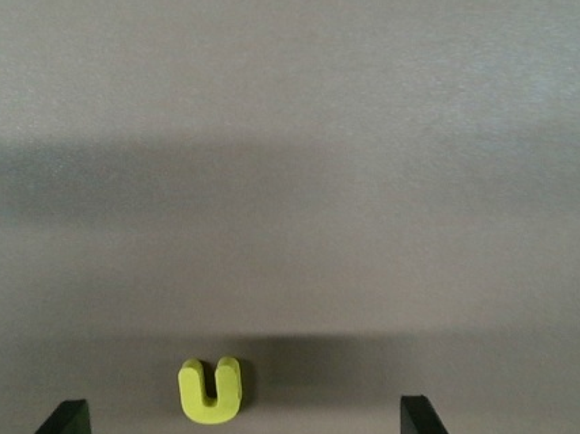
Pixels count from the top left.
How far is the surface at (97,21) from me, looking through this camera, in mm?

about 190 mm

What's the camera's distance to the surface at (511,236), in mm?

about 199 mm

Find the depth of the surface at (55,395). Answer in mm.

about 213 mm

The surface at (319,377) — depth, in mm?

about 209 mm

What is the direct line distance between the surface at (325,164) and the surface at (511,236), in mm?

about 75 mm

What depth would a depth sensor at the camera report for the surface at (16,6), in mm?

about 190 mm

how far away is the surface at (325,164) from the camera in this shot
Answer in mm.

about 197 mm

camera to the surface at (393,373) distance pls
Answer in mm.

about 208 mm

